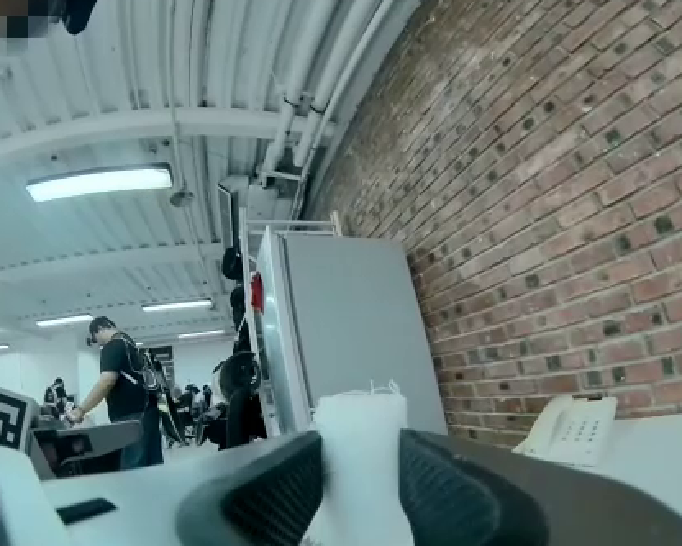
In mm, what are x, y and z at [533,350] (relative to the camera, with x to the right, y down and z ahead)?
(545, 202, 559)

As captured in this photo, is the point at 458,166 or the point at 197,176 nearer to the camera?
the point at 458,166

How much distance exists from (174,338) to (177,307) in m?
0.79

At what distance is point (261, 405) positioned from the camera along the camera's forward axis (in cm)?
101.1

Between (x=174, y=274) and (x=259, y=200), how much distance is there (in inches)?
97.98

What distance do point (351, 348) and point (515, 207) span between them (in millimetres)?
657

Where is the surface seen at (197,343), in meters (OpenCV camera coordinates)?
(-2.814, 1.289, 4.355)

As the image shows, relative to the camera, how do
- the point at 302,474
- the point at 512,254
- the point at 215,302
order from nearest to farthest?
1. the point at 302,474
2. the point at 512,254
3. the point at 215,302

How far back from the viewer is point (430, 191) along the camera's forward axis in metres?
0.95

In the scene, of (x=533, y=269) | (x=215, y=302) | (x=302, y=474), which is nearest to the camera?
(x=302, y=474)

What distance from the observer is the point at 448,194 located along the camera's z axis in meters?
0.87

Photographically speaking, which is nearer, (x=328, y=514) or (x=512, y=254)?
(x=328, y=514)

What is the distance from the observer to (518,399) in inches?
22.77

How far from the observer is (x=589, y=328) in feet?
1.40

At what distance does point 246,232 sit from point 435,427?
1325mm

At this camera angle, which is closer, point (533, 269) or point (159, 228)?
point (533, 269)

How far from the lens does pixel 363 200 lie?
1452 millimetres

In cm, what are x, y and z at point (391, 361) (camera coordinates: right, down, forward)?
(16.7, 29.6, 78.2)

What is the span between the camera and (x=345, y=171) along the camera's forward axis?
167.7 centimetres

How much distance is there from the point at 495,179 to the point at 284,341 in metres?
0.81

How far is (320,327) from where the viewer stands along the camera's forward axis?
741mm

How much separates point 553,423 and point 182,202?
244.2 centimetres

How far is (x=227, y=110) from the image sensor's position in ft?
5.33
